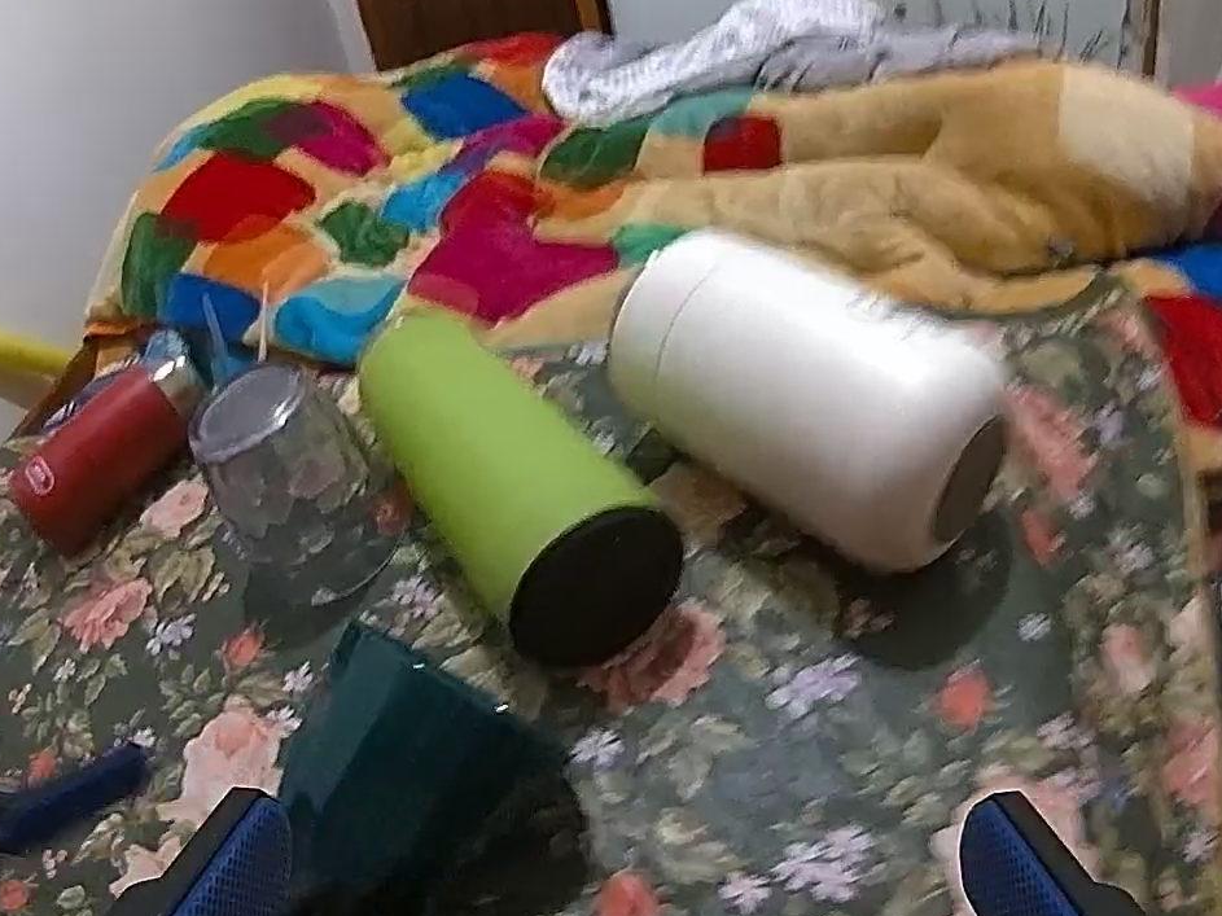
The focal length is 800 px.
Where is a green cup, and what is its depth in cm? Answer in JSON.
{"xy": [566, 547], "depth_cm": 23.6}
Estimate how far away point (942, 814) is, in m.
0.221
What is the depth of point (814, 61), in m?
0.679
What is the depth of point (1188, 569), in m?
0.318
